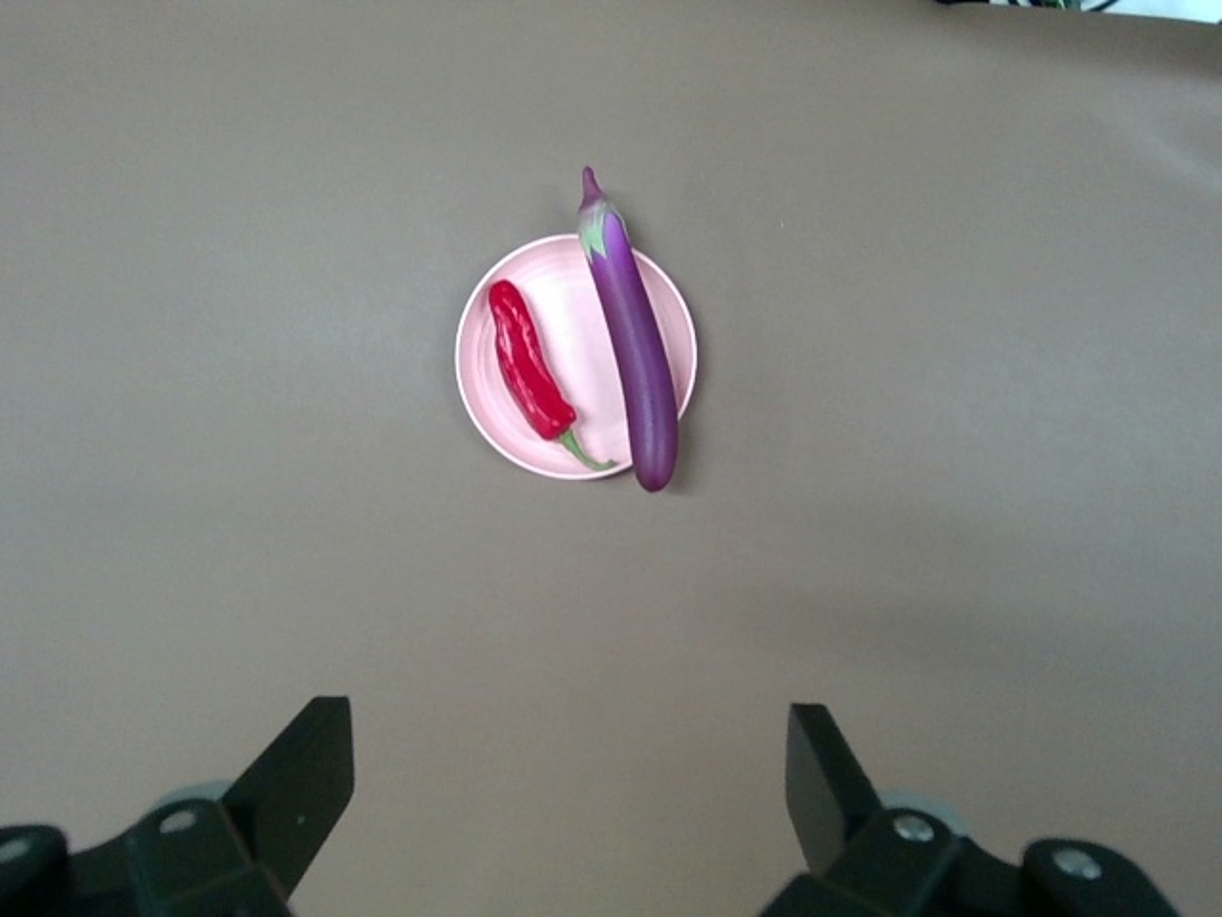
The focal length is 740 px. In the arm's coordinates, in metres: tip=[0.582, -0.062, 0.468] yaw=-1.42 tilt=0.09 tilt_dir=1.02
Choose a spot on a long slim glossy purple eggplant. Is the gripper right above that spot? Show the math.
Long slim glossy purple eggplant: pixel (646, 383)
Going straight down, the gripper lands at: (643, 521)
Offset right in the image ≈ 0.006 m
Offset up in the image ≈ 0.112 m
Image right, in the arm's axes = (cos(yaw), sin(yaw)) = (cos(-1.42), sin(-1.42)) = (0.150, -0.989)
Image up, in the arm's axes = (-sin(yaw), cos(yaw)) = (0.989, 0.150)
Move = offset right · image right + offset up · image up = 0.006 · (0.150, -0.989) + 0.112 · (0.989, 0.150) = (0.112, 0.011) m
Target = tip + move = (0.582, -0.062) + (0.112, 0.011) = (0.694, -0.051) m
Distance to move = √(0.112² + 0.011²) = 0.113 m
Lined up (within 0.02 m)? 0.113 ≥ 0.02, so no
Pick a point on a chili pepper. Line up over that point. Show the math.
Chili pepper: pixel (548, 415)
Going straight down, the gripper lands at: (643, 521)
Offset right in the image ≈ -0.073 m
Offset up in the image ≈ 0.091 m
Image right, in the arm's axes = (cos(yaw), sin(yaw)) = (cos(-1.42), sin(-1.42)) = (0.150, -0.989)
Image up, in the arm's axes = (-sin(yaw), cos(yaw)) = (0.989, 0.150)
Move = offset right · image right + offset up · image up = -0.073 · (0.150, -0.989) + 0.091 · (0.989, 0.150) = (0.079, 0.086) m
Target = tip + move = (0.582, -0.062) + (0.079, 0.086) = (0.661, 0.024) m
Distance to move = √(0.079² + 0.086²) = 0.117 m
Lined up before moving (within 0.02 m)? 0.117 ≥ 0.02, so no
